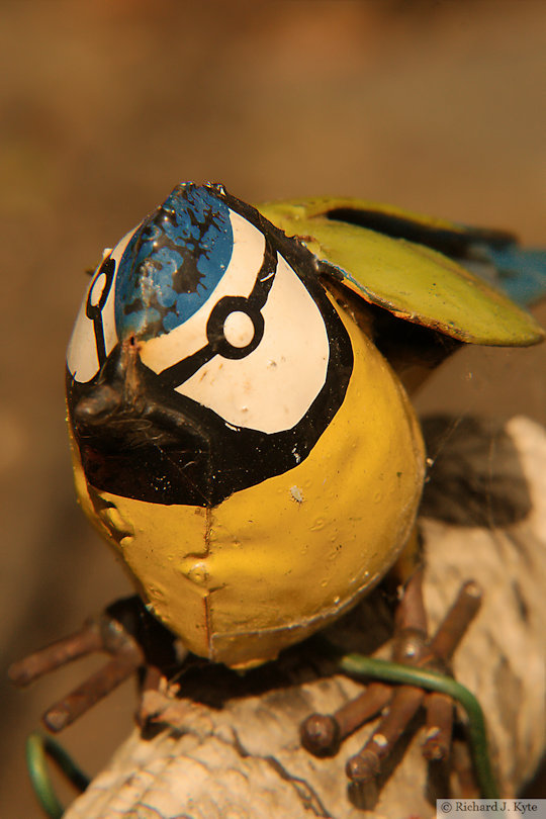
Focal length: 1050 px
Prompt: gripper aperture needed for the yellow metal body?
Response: 4.8 cm

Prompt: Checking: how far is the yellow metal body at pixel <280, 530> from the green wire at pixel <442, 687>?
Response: 4.9 cm

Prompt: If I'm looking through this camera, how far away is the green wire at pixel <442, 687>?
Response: 18.0 cm

